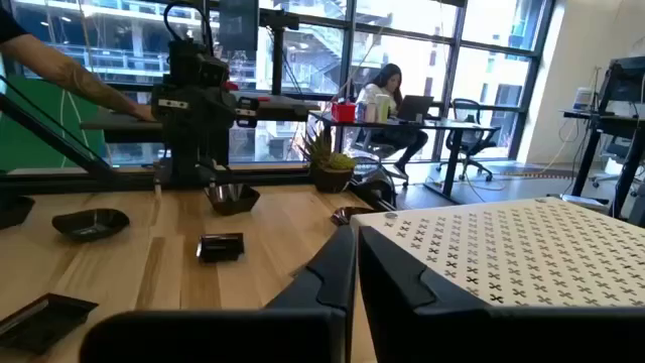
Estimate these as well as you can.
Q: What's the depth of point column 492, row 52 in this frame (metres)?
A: 4.232 metres
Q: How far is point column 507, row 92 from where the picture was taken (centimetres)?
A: 444.1 centimetres
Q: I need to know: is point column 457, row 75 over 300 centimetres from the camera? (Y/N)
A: Y
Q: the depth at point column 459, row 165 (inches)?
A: 158.7 inches
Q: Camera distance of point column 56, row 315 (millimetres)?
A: 317 millimetres
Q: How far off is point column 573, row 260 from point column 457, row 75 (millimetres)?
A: 4519 millimetres
